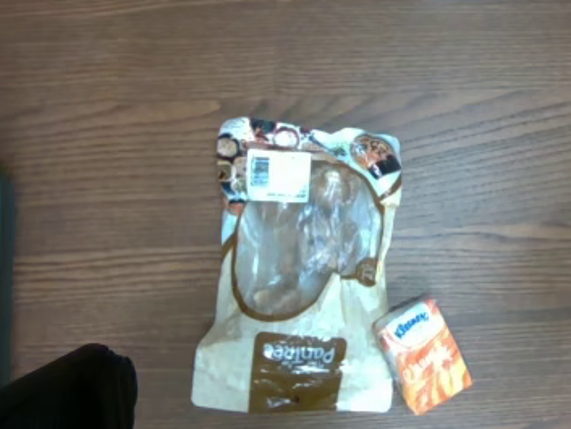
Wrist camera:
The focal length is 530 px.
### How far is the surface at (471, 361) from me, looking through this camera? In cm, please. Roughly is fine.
42

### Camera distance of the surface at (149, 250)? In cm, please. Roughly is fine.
45

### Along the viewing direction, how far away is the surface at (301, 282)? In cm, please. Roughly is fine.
41

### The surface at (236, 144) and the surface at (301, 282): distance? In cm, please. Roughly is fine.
12

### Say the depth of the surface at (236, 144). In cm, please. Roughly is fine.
42

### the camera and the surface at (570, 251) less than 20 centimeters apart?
nope

